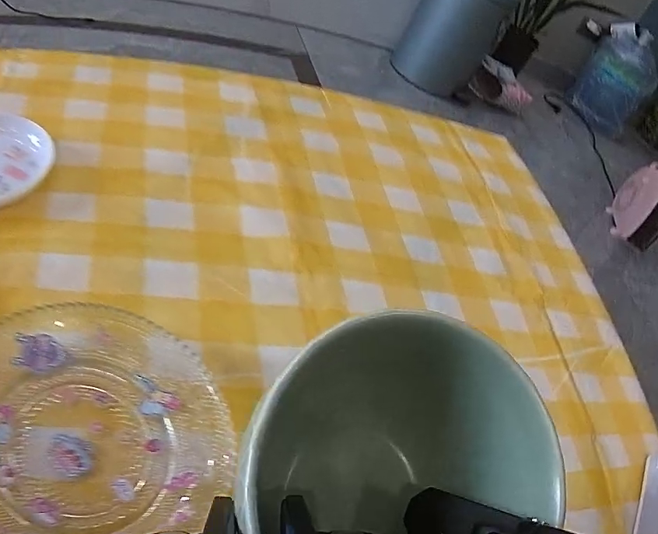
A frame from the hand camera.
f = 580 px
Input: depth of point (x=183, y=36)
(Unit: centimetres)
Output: 140.3cm.
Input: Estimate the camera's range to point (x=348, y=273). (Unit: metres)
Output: 0.401m.
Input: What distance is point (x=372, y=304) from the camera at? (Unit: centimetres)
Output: 39.0cm.
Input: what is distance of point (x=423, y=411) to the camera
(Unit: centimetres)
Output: 17.7cm.
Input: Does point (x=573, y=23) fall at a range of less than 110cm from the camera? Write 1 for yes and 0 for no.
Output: 0
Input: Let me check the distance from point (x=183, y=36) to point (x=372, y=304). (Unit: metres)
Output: 1.259m.
